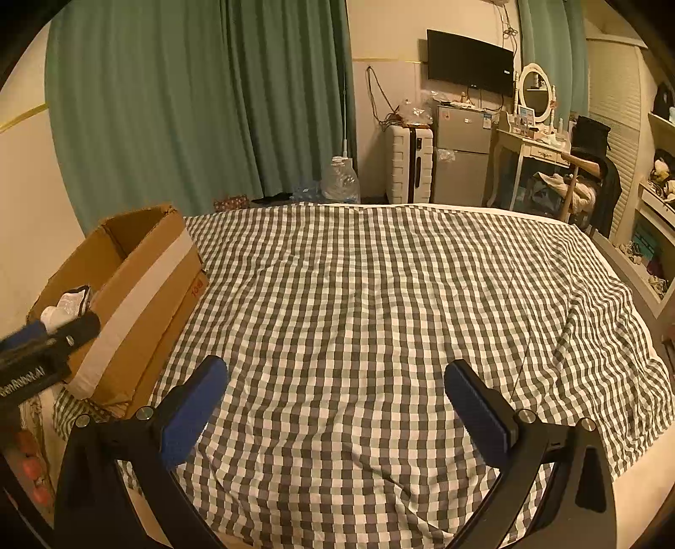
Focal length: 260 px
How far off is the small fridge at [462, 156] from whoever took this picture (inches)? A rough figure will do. 55
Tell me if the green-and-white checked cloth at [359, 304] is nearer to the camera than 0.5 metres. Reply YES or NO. YES
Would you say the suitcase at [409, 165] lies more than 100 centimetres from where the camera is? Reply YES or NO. YES
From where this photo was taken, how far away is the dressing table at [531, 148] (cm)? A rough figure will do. 121
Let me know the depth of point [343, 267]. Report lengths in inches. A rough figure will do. 16
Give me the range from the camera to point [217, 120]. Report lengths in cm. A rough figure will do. 142
